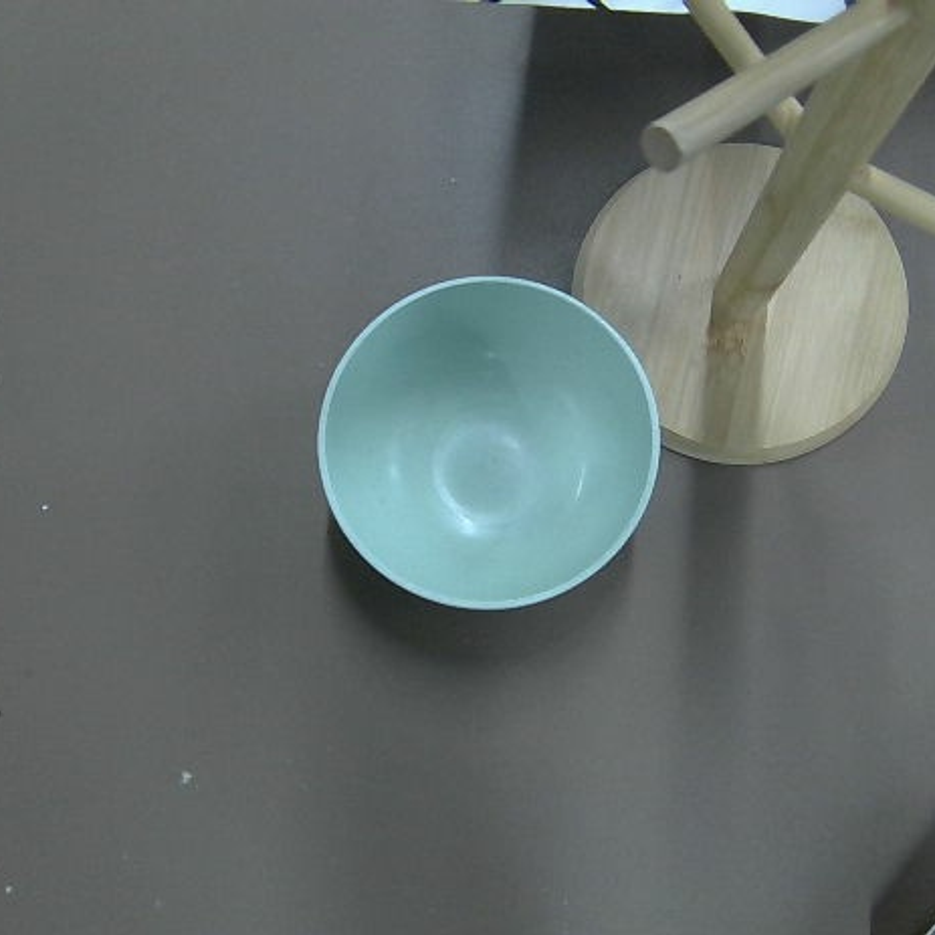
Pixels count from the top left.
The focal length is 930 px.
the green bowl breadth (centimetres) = 13.3
